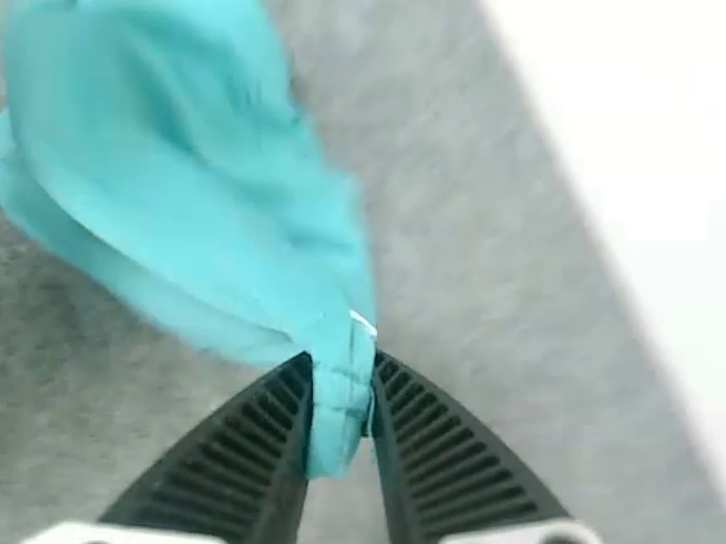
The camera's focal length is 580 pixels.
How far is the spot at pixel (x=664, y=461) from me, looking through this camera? 45.3 cm
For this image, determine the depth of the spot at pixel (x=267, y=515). 8.6 cm
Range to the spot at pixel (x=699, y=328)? 45.2 cm
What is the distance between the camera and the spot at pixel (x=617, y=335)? 45.0 cm
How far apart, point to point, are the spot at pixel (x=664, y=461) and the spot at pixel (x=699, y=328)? 10.8 cm
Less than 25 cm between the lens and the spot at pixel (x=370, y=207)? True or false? false
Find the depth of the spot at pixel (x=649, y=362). 46.1 cm
